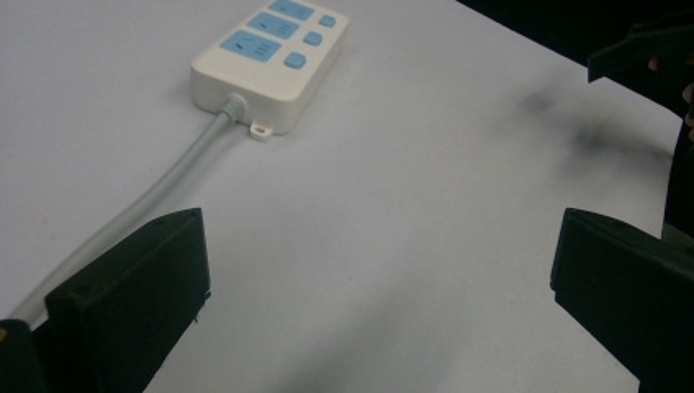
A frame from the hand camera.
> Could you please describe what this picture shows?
A white power strip with blue socket panels and a pale cord lies on a light surface, with two dark gripper jaws in the foreground.
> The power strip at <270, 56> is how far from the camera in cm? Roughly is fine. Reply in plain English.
Somewhere near 25 cm.
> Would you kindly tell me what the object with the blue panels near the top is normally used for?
Plugging in several electrical devices
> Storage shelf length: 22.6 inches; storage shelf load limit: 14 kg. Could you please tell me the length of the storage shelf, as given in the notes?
22.6 inches
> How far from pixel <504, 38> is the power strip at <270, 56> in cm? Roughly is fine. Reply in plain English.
Around 38 cm, point to point.
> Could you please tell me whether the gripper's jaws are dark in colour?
Yes, the gripper's jaws are dark.
